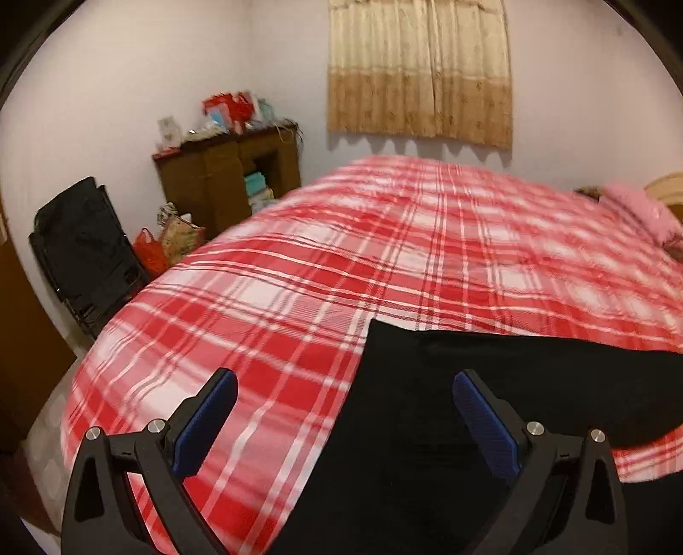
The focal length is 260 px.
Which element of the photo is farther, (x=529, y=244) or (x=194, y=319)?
(x=529, y=244)

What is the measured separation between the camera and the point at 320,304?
0.929 feet

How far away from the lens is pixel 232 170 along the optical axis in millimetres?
1409

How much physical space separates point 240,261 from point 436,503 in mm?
350

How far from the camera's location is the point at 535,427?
0.06 metres

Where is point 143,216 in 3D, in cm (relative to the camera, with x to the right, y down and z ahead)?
(-134.1, -51.8, 132.1)

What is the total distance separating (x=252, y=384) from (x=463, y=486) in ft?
0.58

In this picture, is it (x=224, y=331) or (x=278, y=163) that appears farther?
(x=278, y=163)

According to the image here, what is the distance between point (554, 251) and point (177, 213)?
1946 mm

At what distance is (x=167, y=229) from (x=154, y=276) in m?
0.33

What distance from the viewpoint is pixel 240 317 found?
257 millimetres

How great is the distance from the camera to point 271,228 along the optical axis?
1.384 ft

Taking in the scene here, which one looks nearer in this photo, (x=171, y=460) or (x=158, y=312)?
(x=171, y=460)

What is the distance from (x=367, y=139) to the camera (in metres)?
1.88

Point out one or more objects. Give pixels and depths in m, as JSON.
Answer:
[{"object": "pants", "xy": [420, 398], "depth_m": 0.185}]

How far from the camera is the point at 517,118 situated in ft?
4.33

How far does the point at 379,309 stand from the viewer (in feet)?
0.93

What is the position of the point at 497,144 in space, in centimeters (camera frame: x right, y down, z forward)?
(115.5, -112.6, 149.1)
